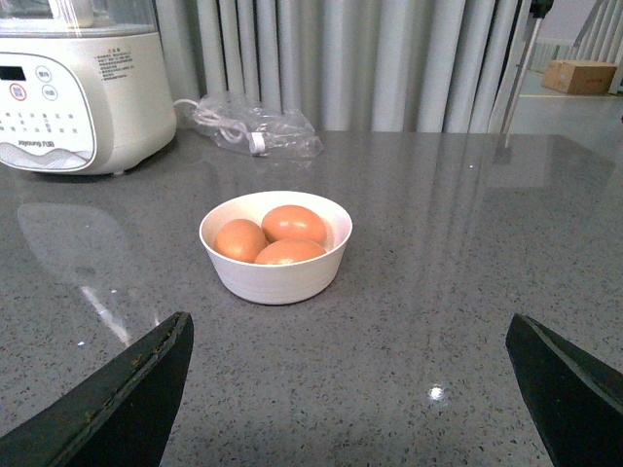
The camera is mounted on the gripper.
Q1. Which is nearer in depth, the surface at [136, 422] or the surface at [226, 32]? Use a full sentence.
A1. When the surface at [136, 422] and the surface at [226, 32] are compared by distance to the camera, the closer is the surface at [136, 422].

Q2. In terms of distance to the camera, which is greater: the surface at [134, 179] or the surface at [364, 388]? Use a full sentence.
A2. In this photo, of the surface at [134, 179] and the surface at [364, 388], the more distant one is the surface at [134, 179].

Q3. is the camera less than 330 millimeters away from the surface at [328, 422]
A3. yes

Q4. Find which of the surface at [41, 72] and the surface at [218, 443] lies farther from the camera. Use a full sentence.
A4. Of the surface at [41, 72] and the surface at [218, 443], the more distant from the viewpoint is the surface at [41, 72].

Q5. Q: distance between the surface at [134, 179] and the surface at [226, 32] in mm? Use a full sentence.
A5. The surface at [134, 179] and the surface at [226, 32] are 303 millimeters apart.

